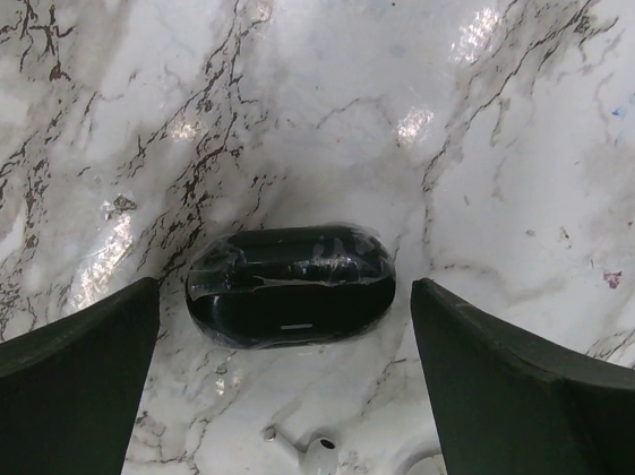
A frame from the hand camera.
<question>What's the camera's distance to the closed black charging case near 292,285?</question>
<answer>131 mm</answer>
<question>What's the camera's distance to pixel 559,65?</question>
<answer>147 mm</answer>
<question>What's the camera's distance to pixel 43,66?</question>
<answer>126 mm</answer>
<question>What's the camera's distance to pixel 545,346?</question>
<answer>90 mm</answer>
<question>What's the camera's distance to pixel 453,199?</question>
<answer>156 mm</answer>
